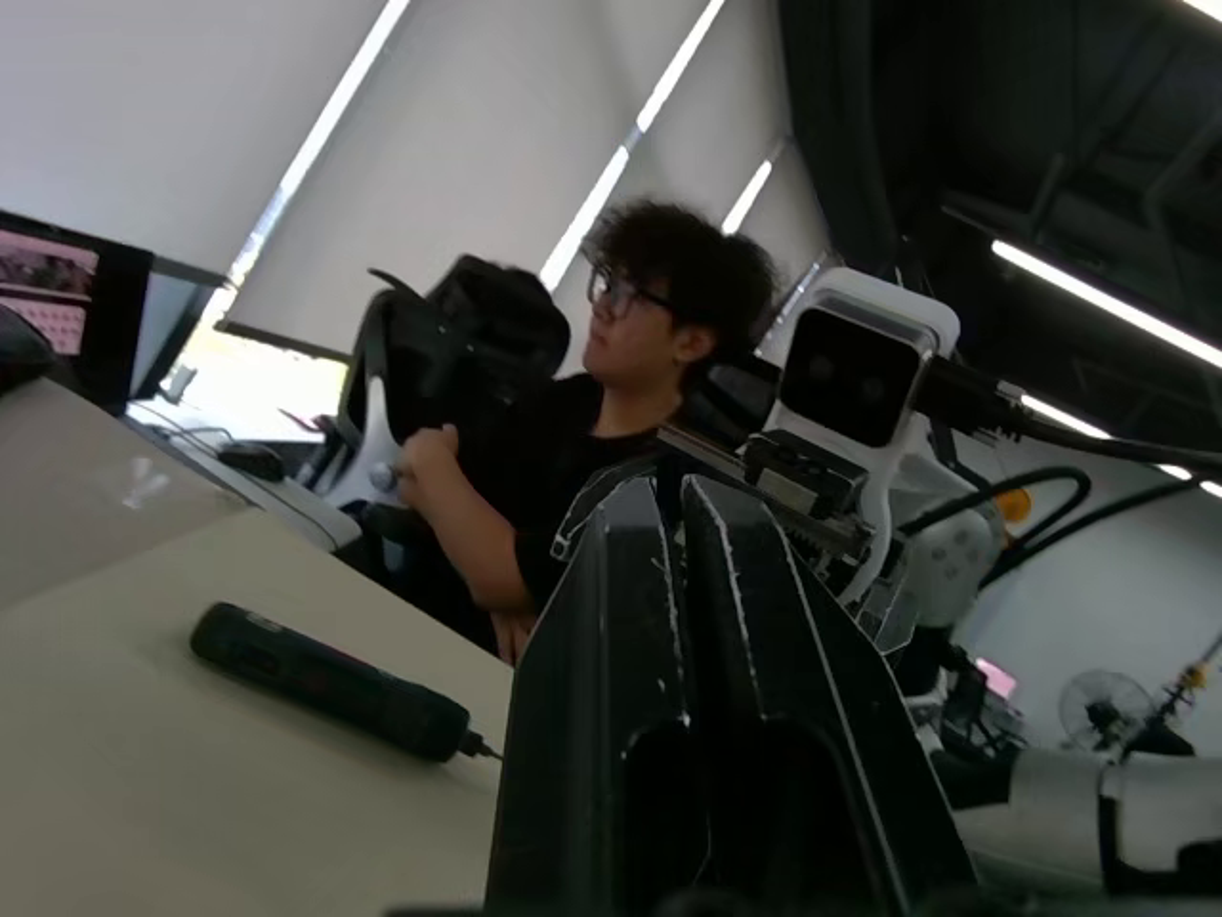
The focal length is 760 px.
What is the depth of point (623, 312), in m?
1.030
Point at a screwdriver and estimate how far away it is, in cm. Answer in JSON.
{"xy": [273, 658], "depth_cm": 43.9}
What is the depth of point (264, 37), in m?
1.142
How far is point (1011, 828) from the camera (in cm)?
33.2
